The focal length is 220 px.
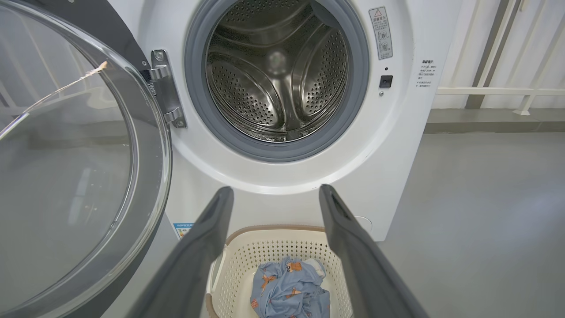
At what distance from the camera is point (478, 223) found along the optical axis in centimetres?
68.4

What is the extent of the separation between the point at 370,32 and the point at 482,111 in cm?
150.9

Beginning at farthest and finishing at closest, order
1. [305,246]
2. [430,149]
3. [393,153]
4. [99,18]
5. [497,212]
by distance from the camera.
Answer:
[430,149] → [497,212] → [305,246] → [393,153] → [99,18]

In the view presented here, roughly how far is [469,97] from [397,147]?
142.2 cm

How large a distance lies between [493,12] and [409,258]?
1.380 metres

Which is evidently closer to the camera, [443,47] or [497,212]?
[443,47]

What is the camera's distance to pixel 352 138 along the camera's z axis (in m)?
0.456

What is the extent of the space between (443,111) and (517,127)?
38.8 cm

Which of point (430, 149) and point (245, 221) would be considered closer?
point (245, 221)

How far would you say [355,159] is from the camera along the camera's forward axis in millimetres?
474

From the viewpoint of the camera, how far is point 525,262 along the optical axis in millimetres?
560

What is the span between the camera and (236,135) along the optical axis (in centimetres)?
45.1

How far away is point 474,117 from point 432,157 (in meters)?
0.568

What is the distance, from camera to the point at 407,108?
15.97 inches

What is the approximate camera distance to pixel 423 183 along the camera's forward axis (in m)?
0.874

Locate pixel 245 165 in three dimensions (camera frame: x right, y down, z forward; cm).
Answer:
(-8.2, 2.3, 47.8)

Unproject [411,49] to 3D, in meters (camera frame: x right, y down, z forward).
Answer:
(0.214, -0.177, 0.357)

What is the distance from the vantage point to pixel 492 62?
1.216 metres

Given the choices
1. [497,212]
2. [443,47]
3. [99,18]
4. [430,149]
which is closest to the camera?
[99,18]

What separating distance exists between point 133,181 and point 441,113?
1.648m

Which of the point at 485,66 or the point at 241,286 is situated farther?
the point at 485,66

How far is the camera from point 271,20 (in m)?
0.569

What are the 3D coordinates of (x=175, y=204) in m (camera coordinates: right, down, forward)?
(-0.251, 0.116, 0.509)
